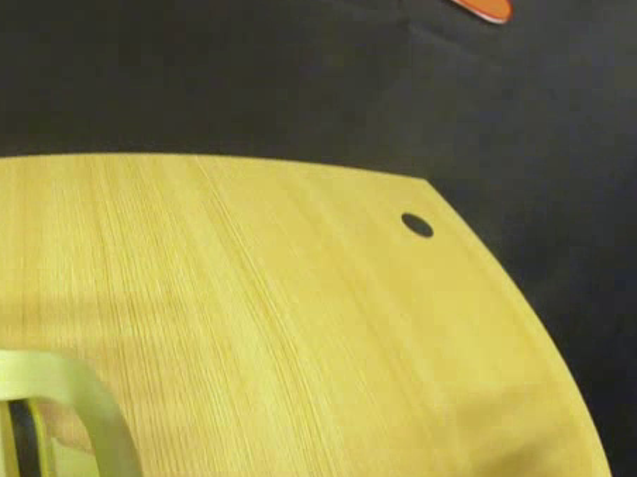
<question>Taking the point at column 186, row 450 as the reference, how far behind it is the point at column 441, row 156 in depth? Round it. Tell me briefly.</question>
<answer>by 50 centimetres</answer>
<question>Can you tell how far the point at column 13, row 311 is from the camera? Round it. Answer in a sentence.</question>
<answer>It's 30 centimetres away.</answer>
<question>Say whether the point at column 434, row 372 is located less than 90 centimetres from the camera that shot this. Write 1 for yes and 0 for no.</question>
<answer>1</answer>
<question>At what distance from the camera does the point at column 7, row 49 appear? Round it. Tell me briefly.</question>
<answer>About 36 centimetres.</answer>
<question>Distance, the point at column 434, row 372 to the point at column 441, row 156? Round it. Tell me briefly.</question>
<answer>45 centimetres or so.</answer>
